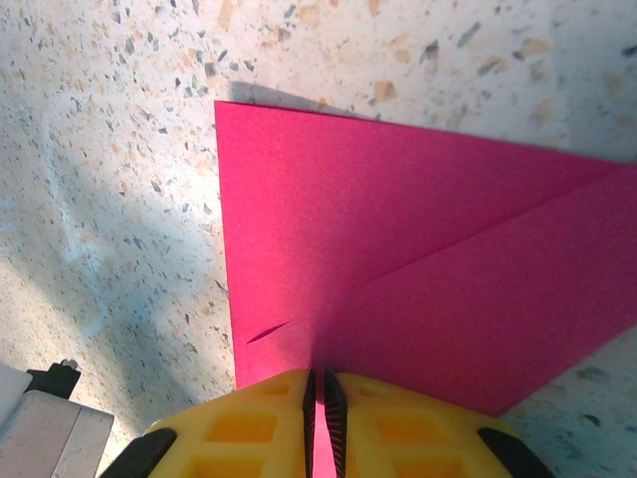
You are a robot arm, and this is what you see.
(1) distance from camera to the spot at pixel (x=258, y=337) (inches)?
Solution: Depth: 4.0 in.
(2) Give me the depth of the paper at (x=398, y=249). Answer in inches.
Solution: Its depth is about 2.7 in.
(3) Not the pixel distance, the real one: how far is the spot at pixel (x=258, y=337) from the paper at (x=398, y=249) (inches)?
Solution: Straight line: 2.0 in.
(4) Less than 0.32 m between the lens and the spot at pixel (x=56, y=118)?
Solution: yes
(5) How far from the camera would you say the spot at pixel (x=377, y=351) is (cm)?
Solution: About 7.9 cm from the camera.
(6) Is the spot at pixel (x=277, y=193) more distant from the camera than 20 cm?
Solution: no
